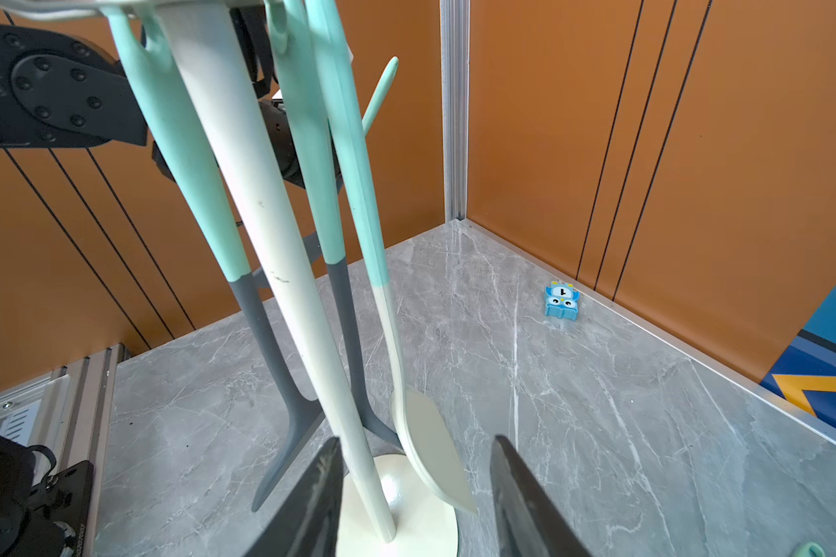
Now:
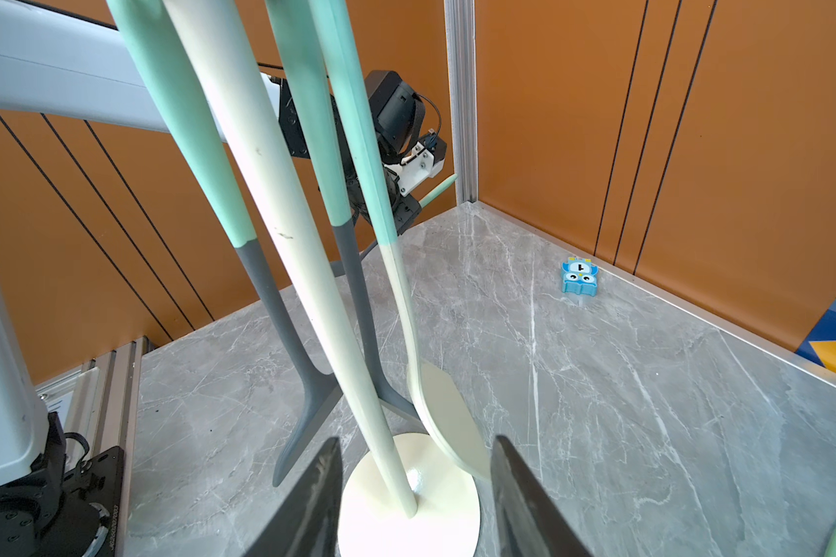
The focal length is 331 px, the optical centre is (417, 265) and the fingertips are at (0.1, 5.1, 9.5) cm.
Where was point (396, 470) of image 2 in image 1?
[375, 493]
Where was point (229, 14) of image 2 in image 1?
[241, 82]
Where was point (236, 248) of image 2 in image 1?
[230, 282]
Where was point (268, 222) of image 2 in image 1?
[266, 267]
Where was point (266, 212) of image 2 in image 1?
[264, 258]
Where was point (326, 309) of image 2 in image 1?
[317, 347]
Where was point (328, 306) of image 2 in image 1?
[319, 344]
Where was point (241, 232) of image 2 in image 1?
[235, 267]
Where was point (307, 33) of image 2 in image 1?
[312, 93]
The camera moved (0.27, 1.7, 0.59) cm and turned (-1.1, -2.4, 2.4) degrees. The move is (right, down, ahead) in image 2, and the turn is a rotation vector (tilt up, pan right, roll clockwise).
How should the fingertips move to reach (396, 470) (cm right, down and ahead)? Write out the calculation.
In image 1: (375, 493)
Lens distortion: small, but non-square pixels can throw off triangulation
Estimated depth ≈ 26.4 cm
Right of the camera ≈ -1.7 cm
Down from the camera ≈ 15.3 cm
Offset = (right, down, depth) − fingertips = (-1.7, 15.3, 26.4) − (0.1, 5.1, 9.5) = (-1.8, 10.2, 16.9) cm
Would the fingertips close on that exact spot? no
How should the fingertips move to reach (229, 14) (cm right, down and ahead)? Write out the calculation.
In image 1: (241, 82)
Lens distortion: small
Without the rotation = (241, 82) rotated by (1.1, 2.4, -2.4) degrees = (249, 85)
Parallax in y = 85 − 14 = 71 px
Pixels from centre = 85 − 265 = -180 px
Depth = (focal length × move down − pixels from centre × move ahead) / parallax = (331 × 1.7 − (-180) × 0.59) / 71 = (562.7 − (-106.2)) / 71 = 668.9 / 71 = 9.4 cm
Right of the camera ≈ -5.3 cm
Down from the camera ≈ -6.7 cm
Offset = (right, down, depth) − fingertips = (-5.3, -6.7, 9.4) − (0.1, 5.1, 9.5) = (-5.4, -11.8, -0.1) cm
Would the fingertips close on that exact spot? no
